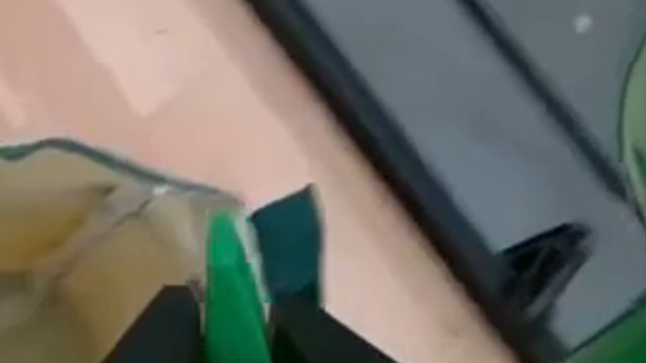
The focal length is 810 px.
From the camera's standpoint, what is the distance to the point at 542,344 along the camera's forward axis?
1.531 feet

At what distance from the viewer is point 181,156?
1.322 feet

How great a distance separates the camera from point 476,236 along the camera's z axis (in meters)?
0.48

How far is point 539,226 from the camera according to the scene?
21.11 inches

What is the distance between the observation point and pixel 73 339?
333 millimetres

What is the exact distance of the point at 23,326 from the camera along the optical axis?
32.4cm

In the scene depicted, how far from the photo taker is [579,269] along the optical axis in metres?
0.49

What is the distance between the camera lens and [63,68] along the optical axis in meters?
0.39

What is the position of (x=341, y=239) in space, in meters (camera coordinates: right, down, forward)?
(0.008, 0.030, 0.435)

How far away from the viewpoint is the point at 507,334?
0.47m
